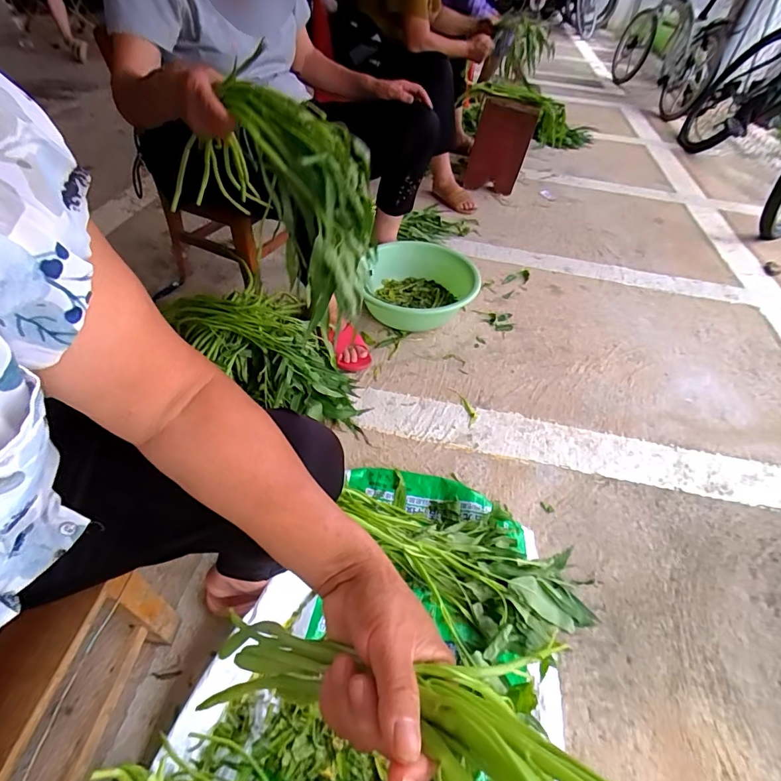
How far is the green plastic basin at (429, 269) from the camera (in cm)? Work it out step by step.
Endpoints: (365, 287), (480, 287)
Real size ≈ 31.0 cm
Size in the image = 480 - 365 = 115 px
Focal length ≈ 430 px
Depth = focal length · real size / size in the image = 430 · 31.0 / 115 = 115.9 cm
